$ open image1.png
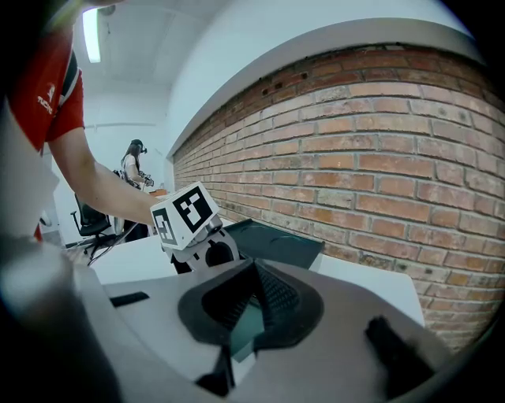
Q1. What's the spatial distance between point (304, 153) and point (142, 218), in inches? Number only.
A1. 18.7

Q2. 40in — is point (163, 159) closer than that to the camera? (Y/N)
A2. N

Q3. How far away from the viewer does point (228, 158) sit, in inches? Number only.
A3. 28.2

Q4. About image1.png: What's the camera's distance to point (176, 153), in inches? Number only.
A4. 69.4

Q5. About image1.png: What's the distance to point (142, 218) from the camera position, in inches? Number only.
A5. 6.2

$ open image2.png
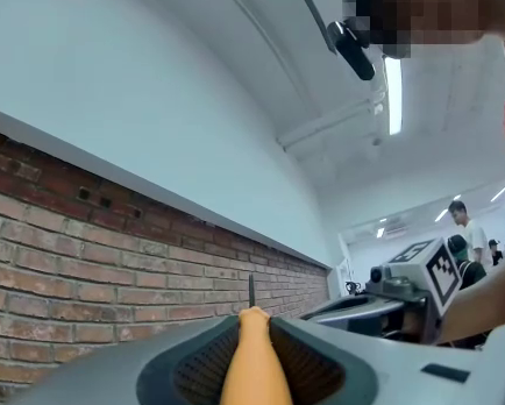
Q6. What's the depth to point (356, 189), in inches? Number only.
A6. 121.7

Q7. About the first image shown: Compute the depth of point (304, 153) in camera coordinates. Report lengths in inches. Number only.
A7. 15.2

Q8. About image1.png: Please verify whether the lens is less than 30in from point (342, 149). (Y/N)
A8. Y

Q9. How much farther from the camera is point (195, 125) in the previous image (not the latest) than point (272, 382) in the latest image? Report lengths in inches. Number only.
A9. 32.2

